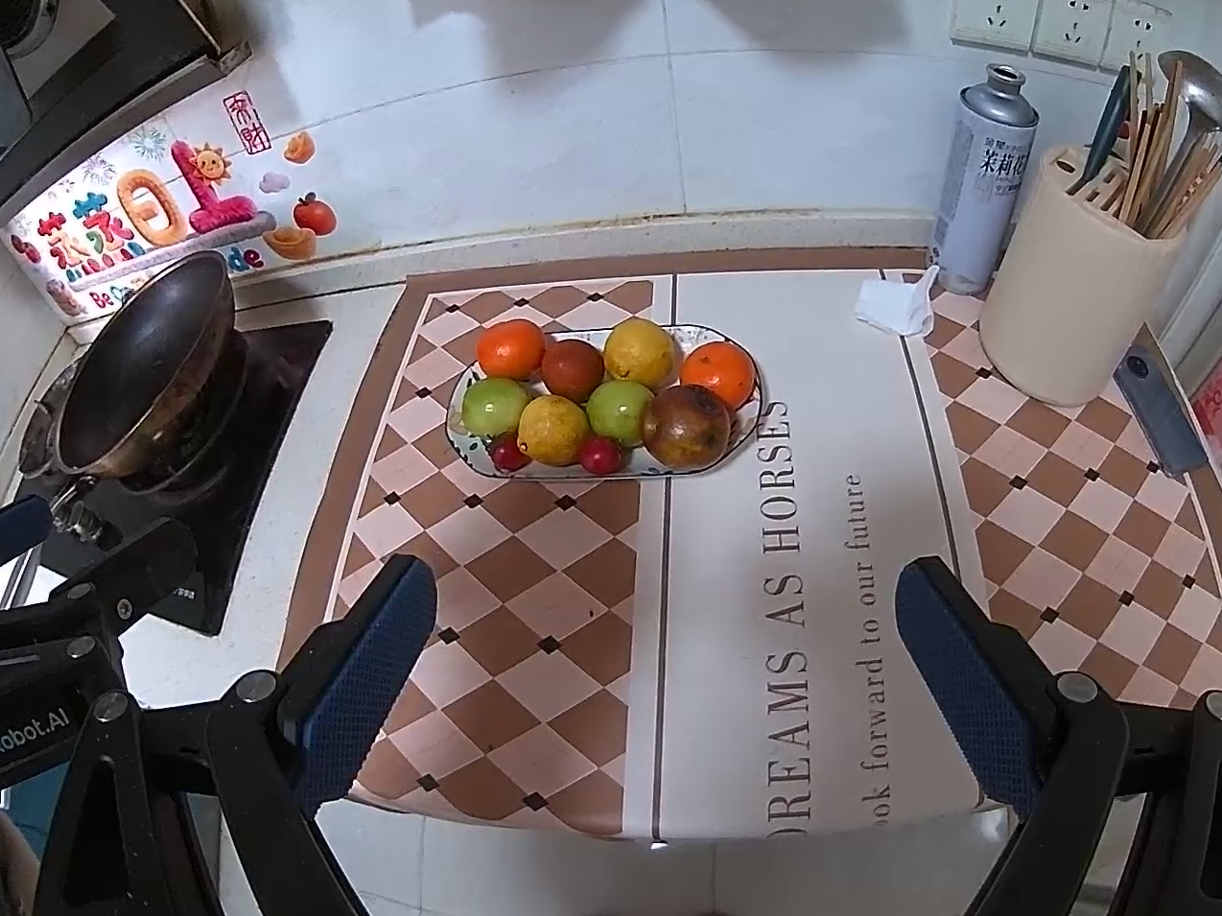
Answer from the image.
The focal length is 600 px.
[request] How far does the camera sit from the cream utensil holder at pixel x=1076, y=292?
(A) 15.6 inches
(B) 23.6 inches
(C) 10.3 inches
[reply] (A) 15.6 inches
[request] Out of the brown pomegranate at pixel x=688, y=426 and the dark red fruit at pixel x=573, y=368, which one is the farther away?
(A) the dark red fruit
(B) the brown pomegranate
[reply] (A) the dark red fruit
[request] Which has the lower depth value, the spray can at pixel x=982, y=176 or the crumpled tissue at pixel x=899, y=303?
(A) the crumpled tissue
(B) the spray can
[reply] (B) the spray can
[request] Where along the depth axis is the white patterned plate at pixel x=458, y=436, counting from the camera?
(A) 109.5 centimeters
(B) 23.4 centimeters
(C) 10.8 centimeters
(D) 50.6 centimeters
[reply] (D) 50.6 centimeters
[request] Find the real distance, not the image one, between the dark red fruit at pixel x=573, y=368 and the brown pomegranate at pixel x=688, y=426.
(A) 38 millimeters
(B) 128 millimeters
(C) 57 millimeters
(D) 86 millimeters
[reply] (B) 128 millimeters
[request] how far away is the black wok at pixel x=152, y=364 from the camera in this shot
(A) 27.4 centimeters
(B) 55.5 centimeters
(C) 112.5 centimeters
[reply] (B) 55.5 centimeters
